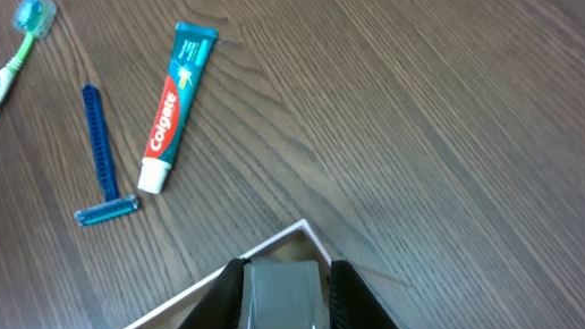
(1) How far from pixel <465, 313> is pixel <53, 146>? (Unit: cm)
Solution: 33.7
(2) what is distance between pixel <530, 85> and pixel <439, 174>
(Unit: cm)
Solution: 11.0
(3) If I'm looking through this camera, how far away is pixel <465, 313>? (Unit: cm)
Solution: 26.0
(4) Not the pixel distance, the real one: how far is pixel <406, 233> from pixel <14, 279>? (Unit: cm)
Solution: 29.2
(5) distance from camera to pixel <406, 233>? (Unit: cm)
Solution: 27.3
(6) quick q: pixel <14, 279> under 17 centimeters from the cam? Return a boolean.
Solution: False
